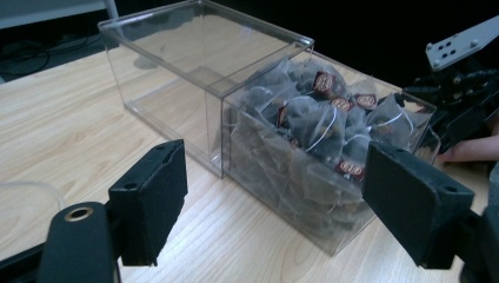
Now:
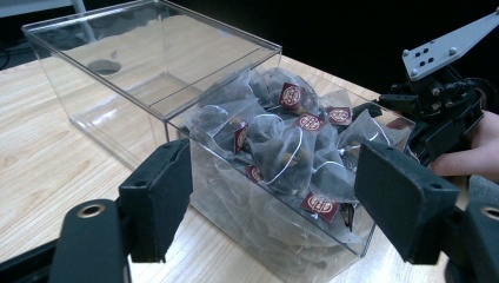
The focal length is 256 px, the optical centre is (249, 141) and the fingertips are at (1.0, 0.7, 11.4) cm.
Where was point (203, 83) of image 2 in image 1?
[237, 75]
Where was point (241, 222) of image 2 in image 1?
[279, 189]
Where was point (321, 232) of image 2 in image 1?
[353, 188]
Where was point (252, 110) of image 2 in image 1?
[290, 93]
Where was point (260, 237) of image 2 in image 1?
[295, 201]
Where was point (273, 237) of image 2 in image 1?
[308, 199]
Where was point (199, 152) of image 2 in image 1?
[245, 127]
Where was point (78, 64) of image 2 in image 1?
[144, 52]
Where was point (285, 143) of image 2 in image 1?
[320, 119]
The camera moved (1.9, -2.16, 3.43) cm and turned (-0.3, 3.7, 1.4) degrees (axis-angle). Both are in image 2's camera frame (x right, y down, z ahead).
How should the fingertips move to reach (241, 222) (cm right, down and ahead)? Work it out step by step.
In image 1: (279, 189)
Lens distortion: small
With the camera's turn undone = (279, 189) rotated by (0.3, -3.7, -1.4) degrees = (263, 187)
Disparity in y = 187 - 222 = -35 px
Pixels from centre = 187 - 141 = 46 px
Depth = (focal length * move down - pixels from centre * move ahead) / disparity = (256 * (-2.16) - 46 * 3.43) / (-35) = (-552.96 - 157.78) / (-35) = -710.74 / (-35) = 20.3 cm
Right of the camera = (x - centre x) * depth / focal length = (241 - 249) * 20.3 / 256 = -0.6 cm
Down from the camera = (y - centre y) * depth / focal length = (222 - 141) * 20.3 / 256 = 6.4 cm
Offset = (right, down, depth) - fingertips = (-0.6, 6.4, 20.3) - (1.0, 0.7, 11.4) = (-1.6, 5.7, 8.9) cm
Between the fingers? no
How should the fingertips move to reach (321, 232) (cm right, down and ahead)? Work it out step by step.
In image 1: (353, 188)
Lens distortion: small
With the camera's turn undone = (353, 188) rotated by (0.3, -3.7, -1.4) degrees = (335, 183)
Disparity in y = 183 - 232 = -49 px
Pixels from centre = 183 - 141 = 42 px
Depth = (focal length * move down - pixels from centre * move ahead) / disparity = (256 * (-2.16) - 42 * 3.43) / (-49) = (-552.96 - 144.06) / (-49) = -697.02 / (-49) = 14.2 cm
Right of the camera = (x - centre x) * depth / focal length = (321 - 249) * 14.2 / 256 = 4.0 cm
Down from the camera = (y - centre y) * depth / focal length = (232 - 141) * 14.2 / 256 = 5.0 cm
Offset = (right, down, depth) - fingertips = (4.0, 5.0, 14.2) - (1.0, 0.7, 11.4) = (3.0, 4.3, 2.8) cm
Between the fingers? no
